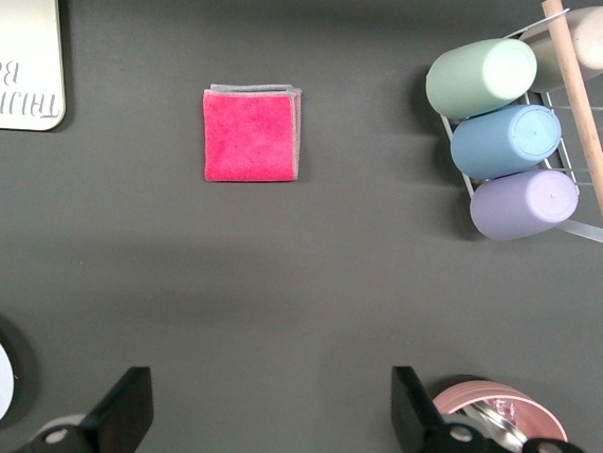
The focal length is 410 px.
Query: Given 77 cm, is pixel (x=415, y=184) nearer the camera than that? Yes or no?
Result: Yes.
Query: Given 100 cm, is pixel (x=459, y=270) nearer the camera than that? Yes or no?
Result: Yes.
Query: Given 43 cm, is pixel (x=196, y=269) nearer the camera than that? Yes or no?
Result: No.
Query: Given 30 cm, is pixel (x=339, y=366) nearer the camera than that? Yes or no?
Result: No.
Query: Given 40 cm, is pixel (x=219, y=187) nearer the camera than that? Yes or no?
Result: No.
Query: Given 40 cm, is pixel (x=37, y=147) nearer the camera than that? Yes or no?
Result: No.
